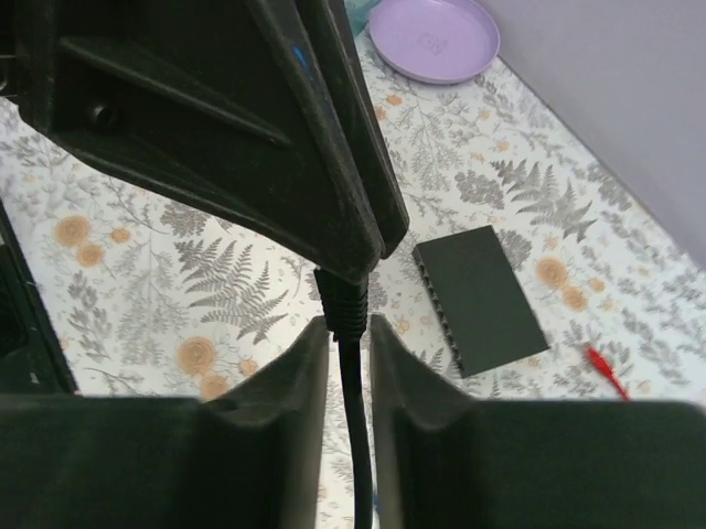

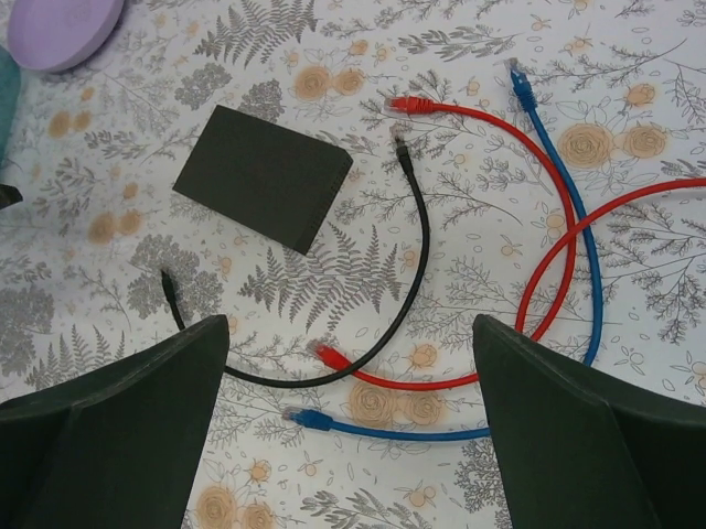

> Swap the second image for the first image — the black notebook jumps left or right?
right
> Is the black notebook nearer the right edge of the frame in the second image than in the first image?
no
